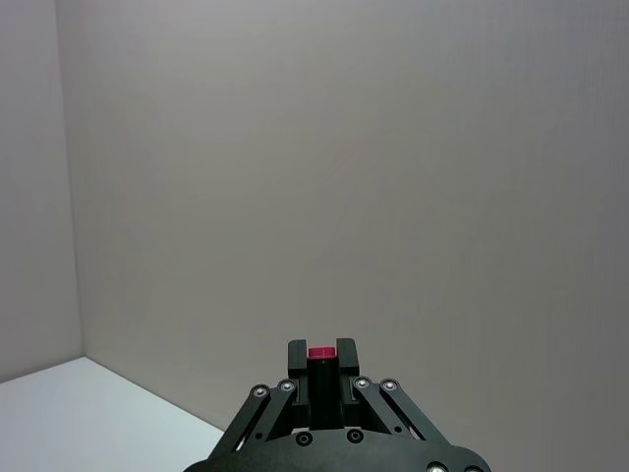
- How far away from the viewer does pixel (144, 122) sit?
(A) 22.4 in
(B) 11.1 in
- A
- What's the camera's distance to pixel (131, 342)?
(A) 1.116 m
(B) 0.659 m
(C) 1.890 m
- B
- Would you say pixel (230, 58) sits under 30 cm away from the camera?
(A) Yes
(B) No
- B
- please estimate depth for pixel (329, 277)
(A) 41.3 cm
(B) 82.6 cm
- A
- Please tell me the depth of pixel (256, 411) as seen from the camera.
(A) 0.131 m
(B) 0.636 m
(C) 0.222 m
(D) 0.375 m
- A
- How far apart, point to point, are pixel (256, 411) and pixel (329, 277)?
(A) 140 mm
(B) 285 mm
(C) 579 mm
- B
